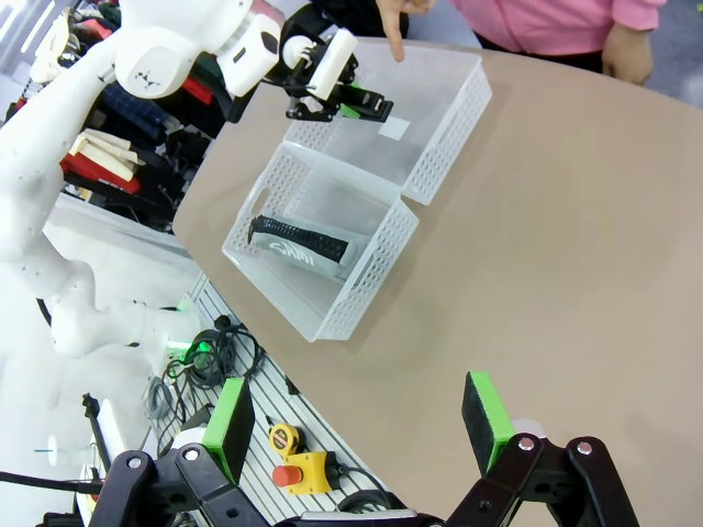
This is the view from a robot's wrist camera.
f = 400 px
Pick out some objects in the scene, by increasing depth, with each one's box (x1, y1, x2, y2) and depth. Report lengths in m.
1. white plastic basket: [286, 42, 491, 204]; 0.562 m
2. white paper label: [378, 116, 411, 141]; 0.601 m
3. yellow tape measure: [269, 424, 301, 457]; 0.686 m
4. white plastic basket: [223, 144, 419, 341]; 0.690 m

